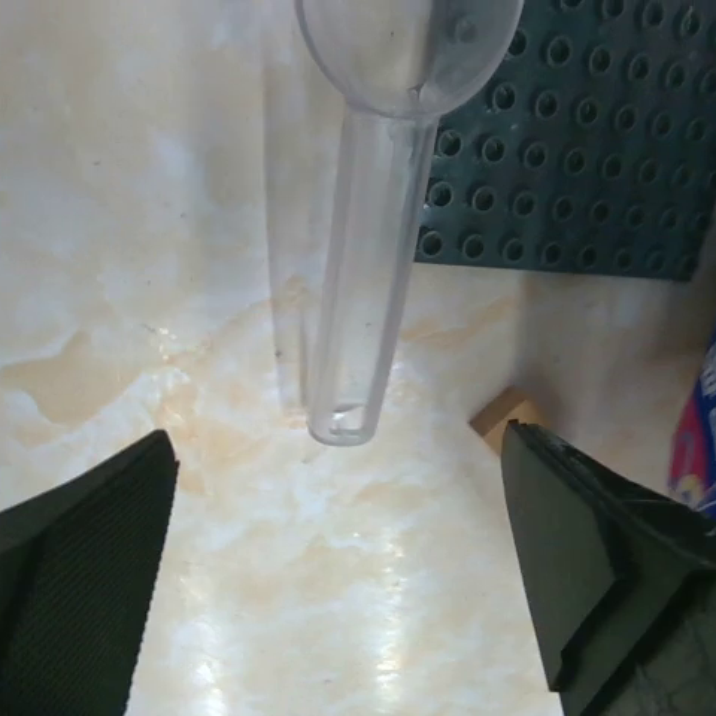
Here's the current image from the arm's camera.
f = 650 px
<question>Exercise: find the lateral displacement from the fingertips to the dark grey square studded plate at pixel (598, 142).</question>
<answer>8.8 centimeters right</answer>
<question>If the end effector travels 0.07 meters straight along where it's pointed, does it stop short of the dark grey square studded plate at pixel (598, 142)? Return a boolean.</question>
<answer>true</answer>
